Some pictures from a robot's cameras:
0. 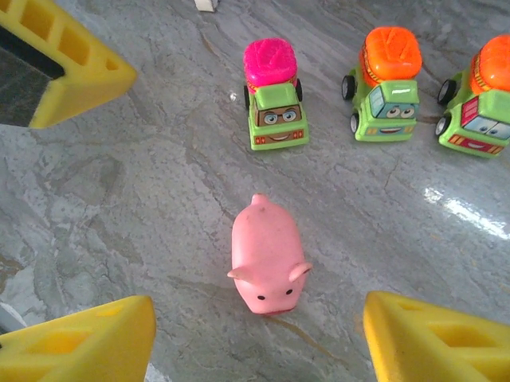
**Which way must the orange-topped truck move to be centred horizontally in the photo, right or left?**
left

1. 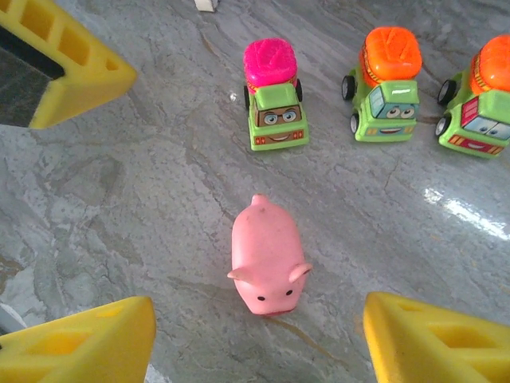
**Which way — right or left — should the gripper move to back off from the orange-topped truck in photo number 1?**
left

